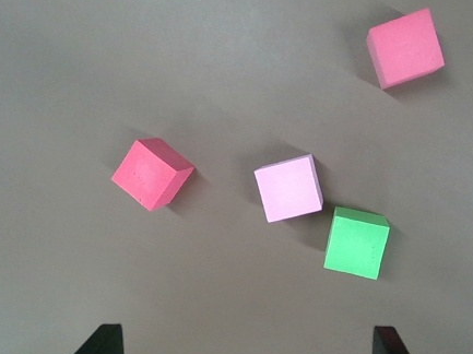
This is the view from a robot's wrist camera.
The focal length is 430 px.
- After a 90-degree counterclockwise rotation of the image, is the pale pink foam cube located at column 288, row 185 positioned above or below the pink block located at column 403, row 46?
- below
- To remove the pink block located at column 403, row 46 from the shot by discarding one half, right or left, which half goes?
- right
